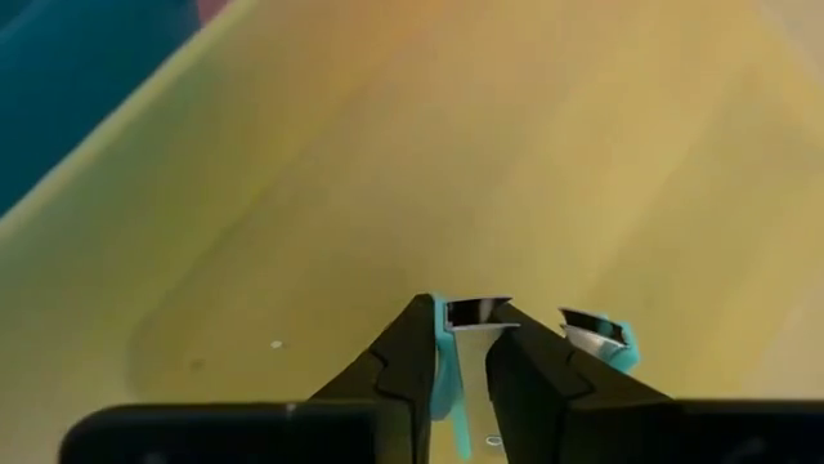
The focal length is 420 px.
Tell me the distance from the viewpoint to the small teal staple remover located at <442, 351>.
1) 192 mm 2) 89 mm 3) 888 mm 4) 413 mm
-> 2) 89 mm
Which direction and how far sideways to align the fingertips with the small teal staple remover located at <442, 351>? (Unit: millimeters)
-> left by 4 mm
